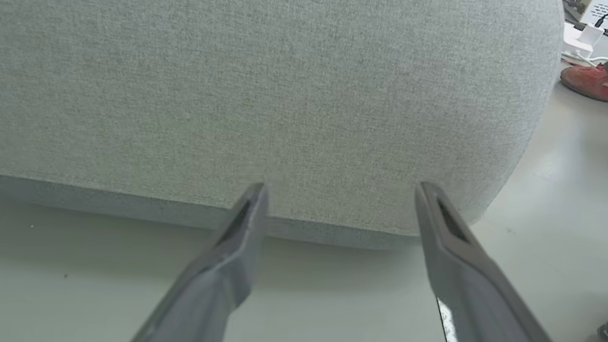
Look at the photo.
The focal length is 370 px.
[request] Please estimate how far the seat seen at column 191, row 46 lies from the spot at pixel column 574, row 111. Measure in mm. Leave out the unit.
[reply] 825
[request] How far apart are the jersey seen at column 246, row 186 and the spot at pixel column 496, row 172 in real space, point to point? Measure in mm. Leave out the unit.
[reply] no jersey in this image
